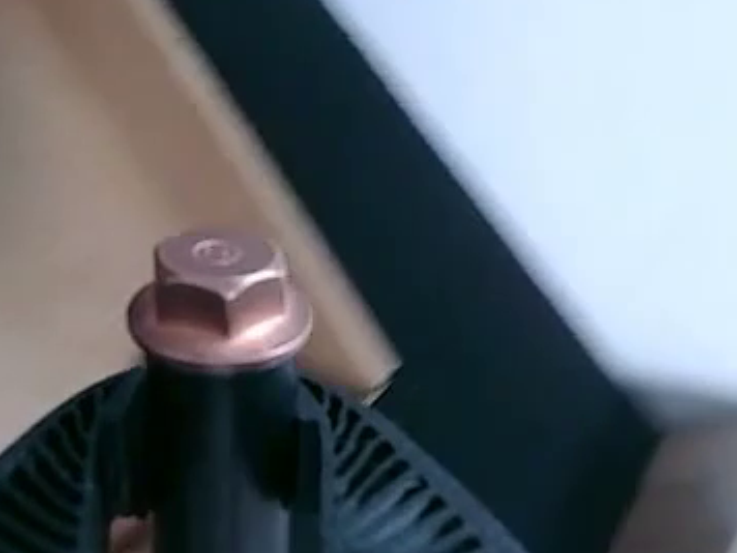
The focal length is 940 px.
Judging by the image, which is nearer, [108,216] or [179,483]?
[179,483]

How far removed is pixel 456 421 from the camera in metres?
0.345

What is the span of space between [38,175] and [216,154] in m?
0.052

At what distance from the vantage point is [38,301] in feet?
0.833

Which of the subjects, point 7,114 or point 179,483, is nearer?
point 179,483

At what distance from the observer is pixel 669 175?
12.72 inches

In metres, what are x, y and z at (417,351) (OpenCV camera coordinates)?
(0.017, 0.026, 0.341)

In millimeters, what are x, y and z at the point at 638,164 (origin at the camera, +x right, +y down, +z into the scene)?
(89, -38, 326)

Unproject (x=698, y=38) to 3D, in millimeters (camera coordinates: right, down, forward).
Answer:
(97, -71, 289)

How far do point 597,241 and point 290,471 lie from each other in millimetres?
252

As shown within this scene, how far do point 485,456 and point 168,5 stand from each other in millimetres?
195

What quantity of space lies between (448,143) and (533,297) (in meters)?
0.073

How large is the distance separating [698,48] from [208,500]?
0.228 metres

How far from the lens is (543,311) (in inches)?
15.23

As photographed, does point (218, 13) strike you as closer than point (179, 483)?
No

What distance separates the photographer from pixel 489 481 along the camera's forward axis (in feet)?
1.141

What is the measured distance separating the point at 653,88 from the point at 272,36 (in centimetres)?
13.0

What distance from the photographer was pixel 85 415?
0.117 metres

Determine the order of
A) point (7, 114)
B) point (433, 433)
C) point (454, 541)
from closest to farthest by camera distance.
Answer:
point (454, 541), point (7, 114), point (433, 433)

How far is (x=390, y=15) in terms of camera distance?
0.334 meters

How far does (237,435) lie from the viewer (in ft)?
0.380

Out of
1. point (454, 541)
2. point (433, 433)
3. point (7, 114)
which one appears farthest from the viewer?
point (433, 433)

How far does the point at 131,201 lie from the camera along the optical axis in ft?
0.910
